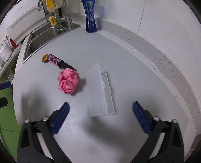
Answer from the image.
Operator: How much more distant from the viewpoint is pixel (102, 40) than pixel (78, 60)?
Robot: 0.046 m
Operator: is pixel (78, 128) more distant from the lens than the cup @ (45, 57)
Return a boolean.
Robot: False
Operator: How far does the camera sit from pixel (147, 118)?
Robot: 0.066 m
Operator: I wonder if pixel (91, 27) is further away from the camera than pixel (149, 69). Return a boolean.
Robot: True
